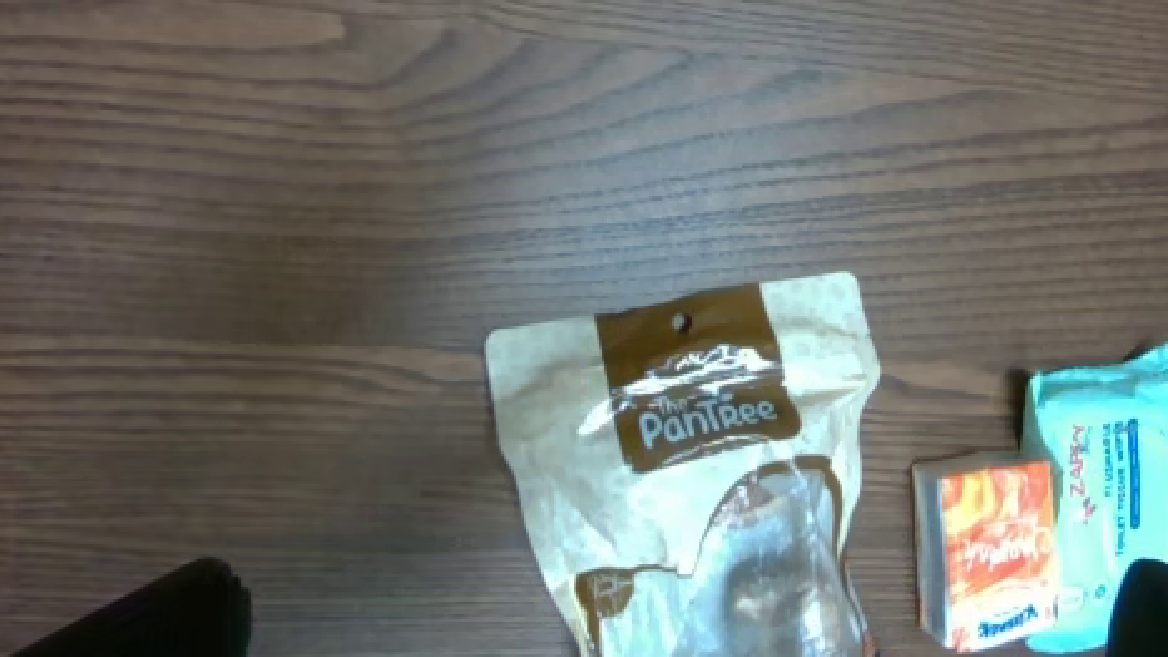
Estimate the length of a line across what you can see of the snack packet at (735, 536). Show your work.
Actual span ≈ 12.6 cm
Edges: (541, 562), (849, 522)
Span in pixels = √((849 − 541)² + (562 − 522)²) = 311 px
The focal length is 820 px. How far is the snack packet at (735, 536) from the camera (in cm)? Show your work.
Distance = focal length × actual span ÷ span in pixels = 820 × 12.6 ÷ 311 = 33.2 cm
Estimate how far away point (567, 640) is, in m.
0.327
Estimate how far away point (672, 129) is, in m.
0.325
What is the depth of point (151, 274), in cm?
29.1
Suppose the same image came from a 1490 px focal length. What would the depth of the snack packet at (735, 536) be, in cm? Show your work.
Distance = focal length × actual span ÷ span in pixels = 1490 × 12.6 ÷ 311 = 60.4 cm
